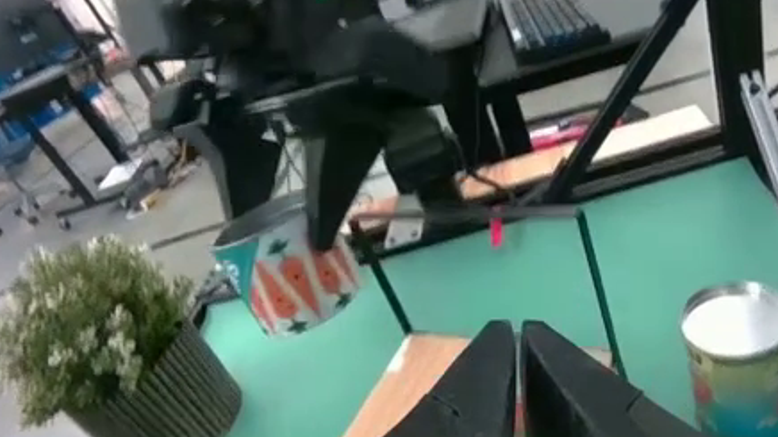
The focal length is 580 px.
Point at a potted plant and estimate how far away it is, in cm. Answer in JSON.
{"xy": [99, 355], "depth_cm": 47.7}
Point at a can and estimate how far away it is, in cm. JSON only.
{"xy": [737, 313], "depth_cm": 36.9}
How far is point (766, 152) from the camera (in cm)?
59.0
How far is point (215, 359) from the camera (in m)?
0.601
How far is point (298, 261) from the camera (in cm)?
28.6
